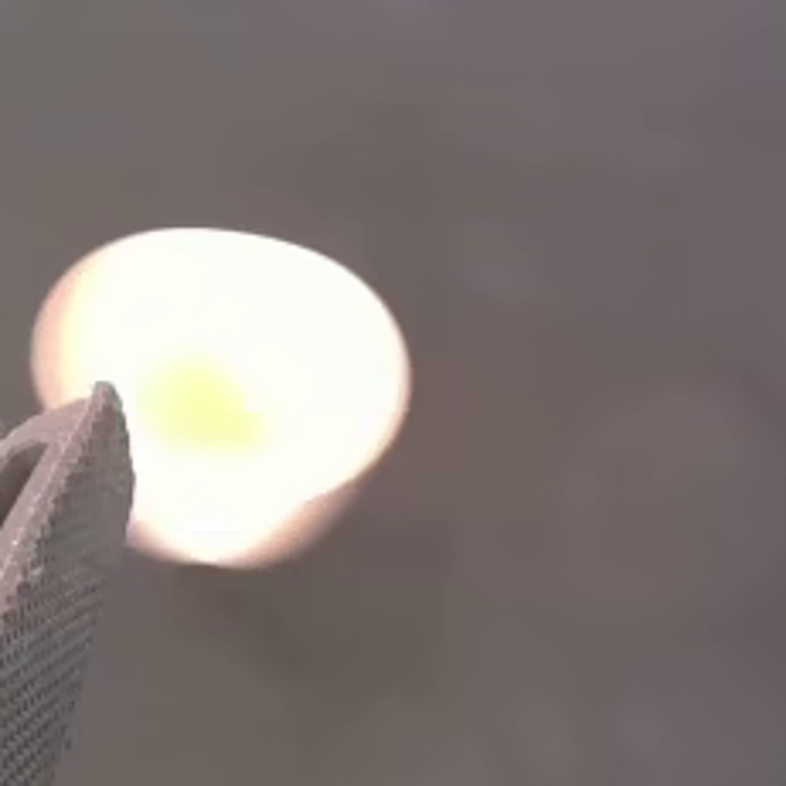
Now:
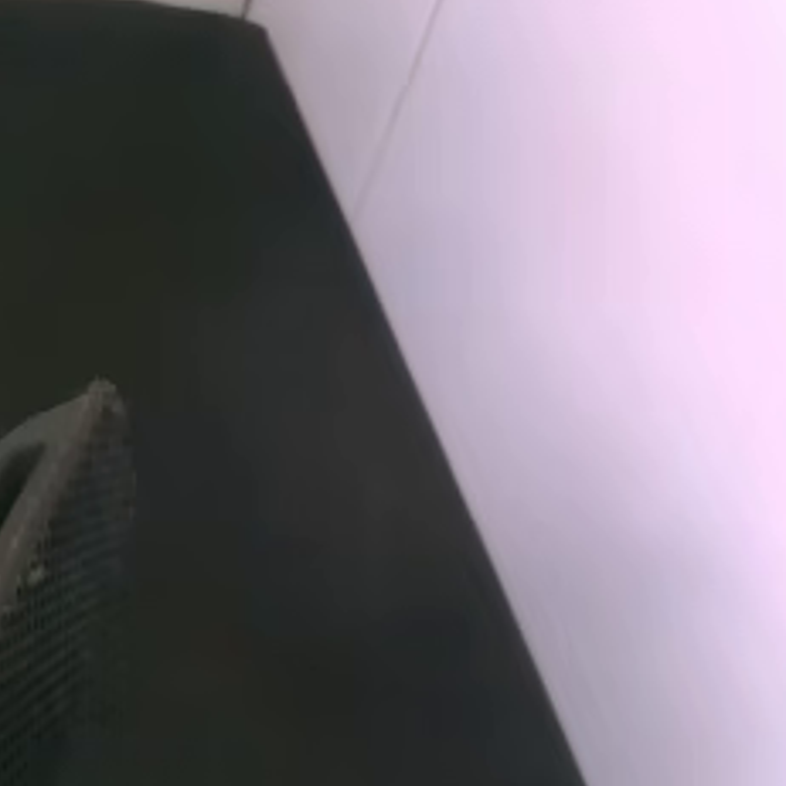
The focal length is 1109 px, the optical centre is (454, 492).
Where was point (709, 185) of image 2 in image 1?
out of view
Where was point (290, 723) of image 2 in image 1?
out of view
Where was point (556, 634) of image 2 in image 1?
out of view
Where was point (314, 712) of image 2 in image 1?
out of view
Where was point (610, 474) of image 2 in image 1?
out of view
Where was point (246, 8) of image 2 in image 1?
out of view
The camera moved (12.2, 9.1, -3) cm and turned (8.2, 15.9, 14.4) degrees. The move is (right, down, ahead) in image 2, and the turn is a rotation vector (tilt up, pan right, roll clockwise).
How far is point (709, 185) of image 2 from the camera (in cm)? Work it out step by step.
Same point in image 1: out of view, so can't triangulate
Depth by eye ≈ 38.5 cm
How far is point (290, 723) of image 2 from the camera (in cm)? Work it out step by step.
Same point in image 1: out of view, so can't triangulate
Depth by eye ≈ 41.9 cm
